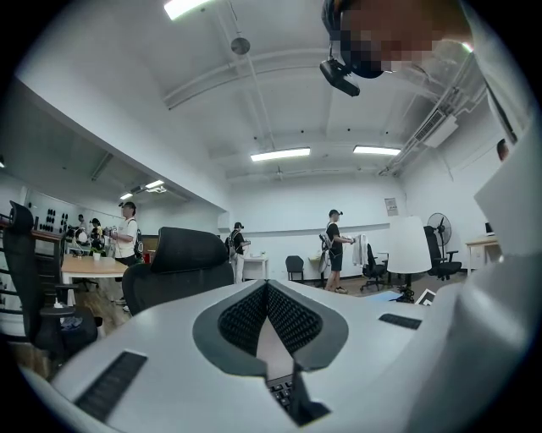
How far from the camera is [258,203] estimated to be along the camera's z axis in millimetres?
4014

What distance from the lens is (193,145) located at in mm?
2388

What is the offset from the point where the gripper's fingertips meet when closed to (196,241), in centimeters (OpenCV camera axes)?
(-32.8, 5.6, 39.4)

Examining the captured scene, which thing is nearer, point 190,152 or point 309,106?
point 309,106

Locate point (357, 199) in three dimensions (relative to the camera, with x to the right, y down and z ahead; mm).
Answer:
(2725, -537, 3476)

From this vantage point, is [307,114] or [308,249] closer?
[307,114]

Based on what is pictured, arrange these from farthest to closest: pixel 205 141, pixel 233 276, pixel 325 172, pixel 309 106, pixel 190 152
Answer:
pixel 325 172, pixel 205 141, pixel 190 152, pixel 309 106, pixel 233 276

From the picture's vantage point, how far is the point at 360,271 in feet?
10.40

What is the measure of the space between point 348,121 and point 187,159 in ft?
11.72

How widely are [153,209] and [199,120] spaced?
5.16 meters

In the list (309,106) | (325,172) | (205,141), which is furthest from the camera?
(325,172)

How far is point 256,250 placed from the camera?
3.87m

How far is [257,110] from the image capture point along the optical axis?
2057 millimetres

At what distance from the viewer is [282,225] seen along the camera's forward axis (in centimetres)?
378.7

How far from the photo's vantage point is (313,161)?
3482mm

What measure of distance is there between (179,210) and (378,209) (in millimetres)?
7221

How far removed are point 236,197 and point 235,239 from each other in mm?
1686

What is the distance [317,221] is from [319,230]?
11.63 inches

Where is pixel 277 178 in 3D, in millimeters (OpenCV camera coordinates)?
(244, -1234, 3974)

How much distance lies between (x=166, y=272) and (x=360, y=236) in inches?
113.76

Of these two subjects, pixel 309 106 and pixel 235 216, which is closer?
pixel 309 106

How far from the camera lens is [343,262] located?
3317 mm

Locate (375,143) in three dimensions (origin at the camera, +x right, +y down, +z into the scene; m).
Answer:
(2.591, -1.797, 2.333)

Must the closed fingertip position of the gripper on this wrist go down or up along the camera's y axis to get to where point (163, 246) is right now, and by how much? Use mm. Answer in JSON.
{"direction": "down", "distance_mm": 47}

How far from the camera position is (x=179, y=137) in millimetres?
1958

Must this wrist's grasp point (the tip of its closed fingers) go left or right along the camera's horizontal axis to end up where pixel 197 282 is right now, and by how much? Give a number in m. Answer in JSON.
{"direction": "left", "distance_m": 0.311}

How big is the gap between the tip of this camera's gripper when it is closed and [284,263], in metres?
3.84
